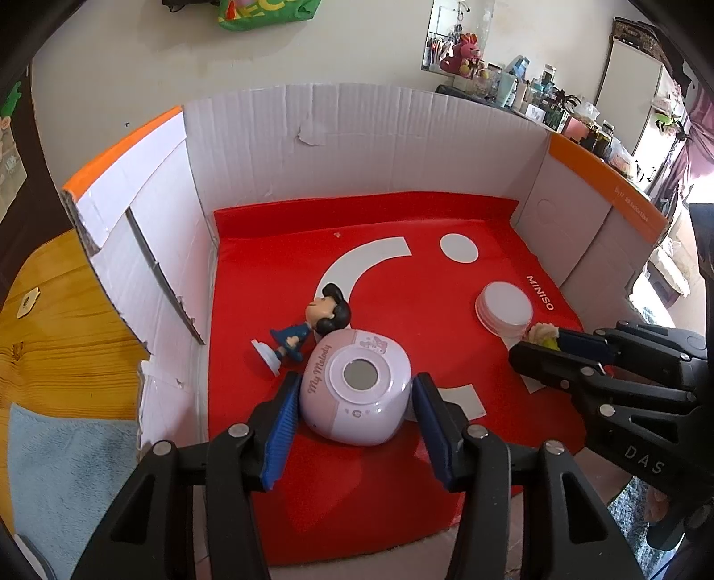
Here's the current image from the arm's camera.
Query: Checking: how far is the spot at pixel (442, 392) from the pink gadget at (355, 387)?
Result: 2.1 inches
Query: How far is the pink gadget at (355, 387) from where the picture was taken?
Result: 4.0 inches
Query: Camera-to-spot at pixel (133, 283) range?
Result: 2.9 inches
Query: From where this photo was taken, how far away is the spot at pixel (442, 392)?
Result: 5.1 inches
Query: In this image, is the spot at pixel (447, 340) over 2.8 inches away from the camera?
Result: Yes
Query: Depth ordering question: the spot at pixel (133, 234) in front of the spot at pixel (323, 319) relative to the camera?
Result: Yes
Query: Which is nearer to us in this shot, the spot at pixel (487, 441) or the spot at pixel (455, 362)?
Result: The spot at pixel (487, 441)
